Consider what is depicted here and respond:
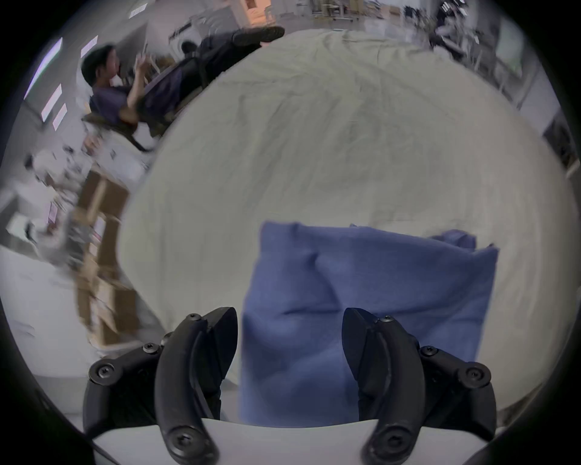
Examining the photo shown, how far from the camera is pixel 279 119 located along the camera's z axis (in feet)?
0.811

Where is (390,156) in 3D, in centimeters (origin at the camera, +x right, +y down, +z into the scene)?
(13.6, -10.5, 19.5)

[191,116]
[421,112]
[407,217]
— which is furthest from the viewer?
[191,116]

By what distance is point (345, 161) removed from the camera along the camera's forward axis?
20.6 cm

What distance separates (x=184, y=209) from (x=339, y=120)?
279mm

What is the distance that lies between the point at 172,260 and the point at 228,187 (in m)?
0.137

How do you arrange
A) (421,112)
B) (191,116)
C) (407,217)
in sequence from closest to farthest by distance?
(407,217) → (421,112) → (191,116)

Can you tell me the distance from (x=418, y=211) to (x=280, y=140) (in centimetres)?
21.2

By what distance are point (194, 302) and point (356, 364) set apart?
20.4 centimetres

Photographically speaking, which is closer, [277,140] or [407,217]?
[407,217]

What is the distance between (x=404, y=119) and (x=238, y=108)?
312mm

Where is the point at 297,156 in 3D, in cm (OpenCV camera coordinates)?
(0.9, -10.5, 22.1)

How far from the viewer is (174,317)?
194mm

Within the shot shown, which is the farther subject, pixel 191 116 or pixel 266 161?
pixel 191 116

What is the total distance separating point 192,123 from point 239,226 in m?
0.318

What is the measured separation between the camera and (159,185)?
0.277m

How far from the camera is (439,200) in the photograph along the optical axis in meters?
0.167

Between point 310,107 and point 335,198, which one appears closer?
point 335,198

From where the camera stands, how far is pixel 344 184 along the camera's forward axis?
19.9 centimetres

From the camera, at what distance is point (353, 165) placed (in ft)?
0.664

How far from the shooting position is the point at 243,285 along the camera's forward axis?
0.189 metres

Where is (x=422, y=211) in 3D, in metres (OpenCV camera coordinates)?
(0.162, -0.026, 0.170)

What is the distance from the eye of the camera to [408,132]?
0.651 feet
